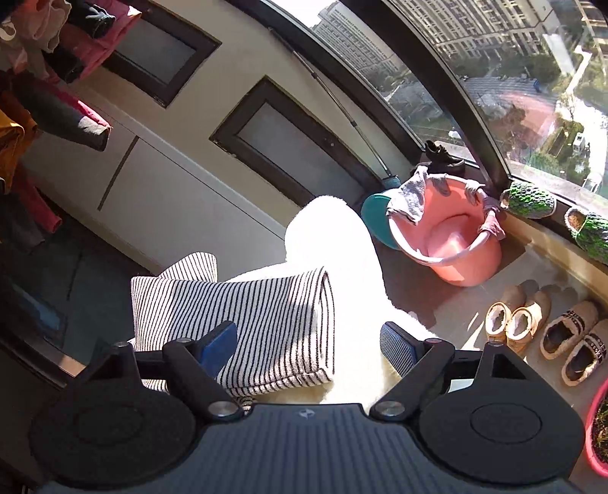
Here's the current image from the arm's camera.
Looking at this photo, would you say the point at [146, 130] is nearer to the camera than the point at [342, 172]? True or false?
true

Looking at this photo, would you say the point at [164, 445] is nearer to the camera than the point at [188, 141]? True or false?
true

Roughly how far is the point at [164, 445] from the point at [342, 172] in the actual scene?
163.1 cm

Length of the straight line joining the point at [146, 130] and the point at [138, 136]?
5.8 cm

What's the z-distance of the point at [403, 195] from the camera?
123.8 cm

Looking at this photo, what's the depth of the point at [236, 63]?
115.5 cm

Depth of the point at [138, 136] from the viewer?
119.2 cm

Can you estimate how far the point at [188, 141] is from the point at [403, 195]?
110.7 cm

